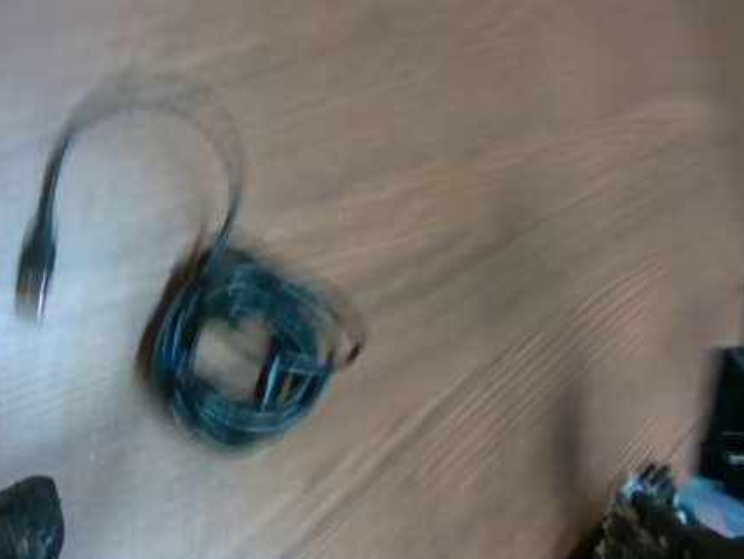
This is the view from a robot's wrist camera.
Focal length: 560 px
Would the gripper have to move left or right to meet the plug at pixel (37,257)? left
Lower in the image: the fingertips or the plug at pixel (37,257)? the fingertips
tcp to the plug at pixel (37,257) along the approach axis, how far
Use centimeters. 19.1
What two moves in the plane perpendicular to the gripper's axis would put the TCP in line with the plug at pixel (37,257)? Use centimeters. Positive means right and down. -15.1, 2.6
